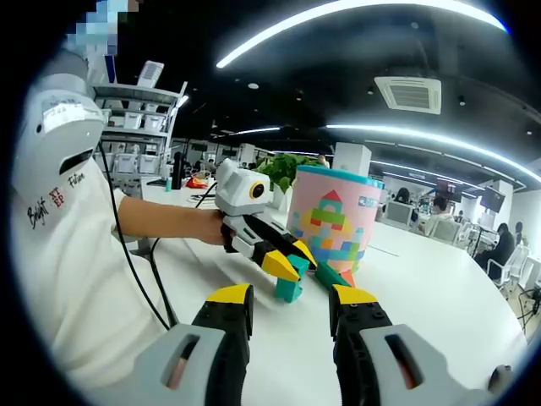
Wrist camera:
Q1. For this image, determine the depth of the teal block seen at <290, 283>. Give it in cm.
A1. ~22.1 centimeters

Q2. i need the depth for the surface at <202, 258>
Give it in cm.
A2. ~30.5 centimeters

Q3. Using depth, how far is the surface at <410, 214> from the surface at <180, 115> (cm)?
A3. ~629.6 centimeters

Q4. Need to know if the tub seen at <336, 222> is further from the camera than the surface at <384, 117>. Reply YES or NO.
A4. NO

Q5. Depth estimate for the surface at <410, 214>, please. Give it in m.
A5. ~2.126 meters

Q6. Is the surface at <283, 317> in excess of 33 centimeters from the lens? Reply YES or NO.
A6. NO

